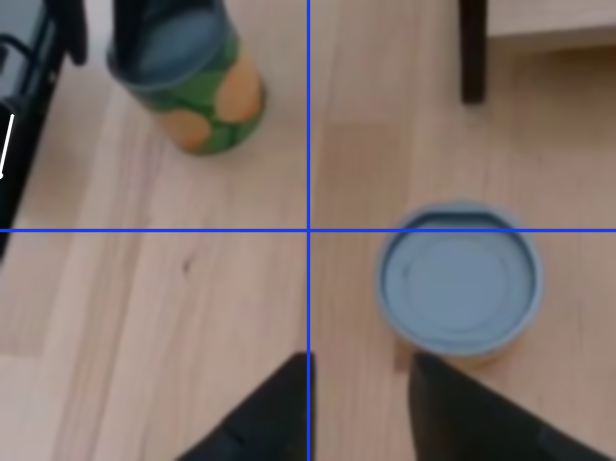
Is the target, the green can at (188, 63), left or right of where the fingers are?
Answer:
Left.
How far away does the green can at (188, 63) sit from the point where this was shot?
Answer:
0.257 meters.
